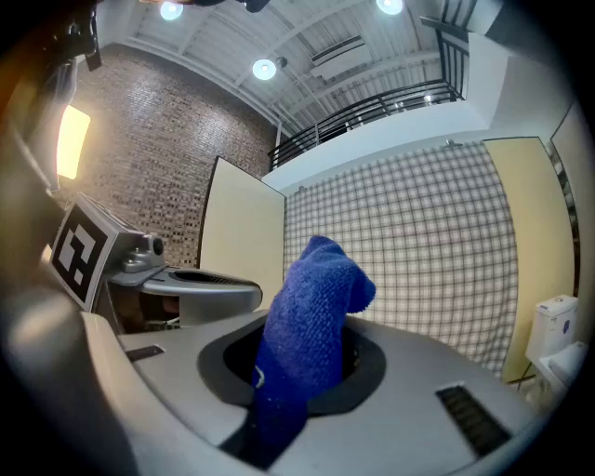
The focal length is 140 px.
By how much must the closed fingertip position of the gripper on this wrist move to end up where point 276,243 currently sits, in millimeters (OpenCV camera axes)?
(-200, -16, 1160)

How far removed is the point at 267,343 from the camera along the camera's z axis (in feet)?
0.236

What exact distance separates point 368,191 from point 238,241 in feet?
3.220

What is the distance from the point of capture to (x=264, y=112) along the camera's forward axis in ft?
8.554

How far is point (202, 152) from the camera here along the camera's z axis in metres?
1.652

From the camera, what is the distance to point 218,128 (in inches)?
72.02

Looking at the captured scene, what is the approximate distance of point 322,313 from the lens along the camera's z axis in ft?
0.228

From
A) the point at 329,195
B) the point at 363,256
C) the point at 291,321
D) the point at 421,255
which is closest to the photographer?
the point at 291,321

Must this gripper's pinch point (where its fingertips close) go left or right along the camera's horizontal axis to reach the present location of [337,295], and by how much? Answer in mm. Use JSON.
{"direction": "right", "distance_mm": 28}

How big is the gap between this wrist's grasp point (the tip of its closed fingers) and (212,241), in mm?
865

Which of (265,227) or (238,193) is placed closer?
(238,193)

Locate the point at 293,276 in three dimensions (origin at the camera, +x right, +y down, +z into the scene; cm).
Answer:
(-0.4, 2.4, 8.7)

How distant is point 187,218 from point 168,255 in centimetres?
51.6

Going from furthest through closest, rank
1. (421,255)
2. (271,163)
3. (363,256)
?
1. (271,163)
2. (363,256)
3. (421,255)

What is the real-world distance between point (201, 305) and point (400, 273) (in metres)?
0.940

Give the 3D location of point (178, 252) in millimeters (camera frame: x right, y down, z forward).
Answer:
(-1466, 162, 1388)

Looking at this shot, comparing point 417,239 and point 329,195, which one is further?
point 329,195

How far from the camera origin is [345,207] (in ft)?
3.291

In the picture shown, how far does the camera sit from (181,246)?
1.433 meters

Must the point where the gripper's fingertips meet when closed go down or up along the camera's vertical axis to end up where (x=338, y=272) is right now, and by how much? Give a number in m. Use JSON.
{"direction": "up", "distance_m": 0.033}

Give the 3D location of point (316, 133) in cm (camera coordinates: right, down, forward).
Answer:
(30.9, -189.8, 216.9)

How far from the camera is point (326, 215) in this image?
43.52 inches

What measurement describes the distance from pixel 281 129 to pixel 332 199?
3203 mm

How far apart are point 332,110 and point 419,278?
3.812 meters

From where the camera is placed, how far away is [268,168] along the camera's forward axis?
2.744 m

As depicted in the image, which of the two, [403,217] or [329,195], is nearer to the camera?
[403,217]

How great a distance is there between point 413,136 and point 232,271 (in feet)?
6.268
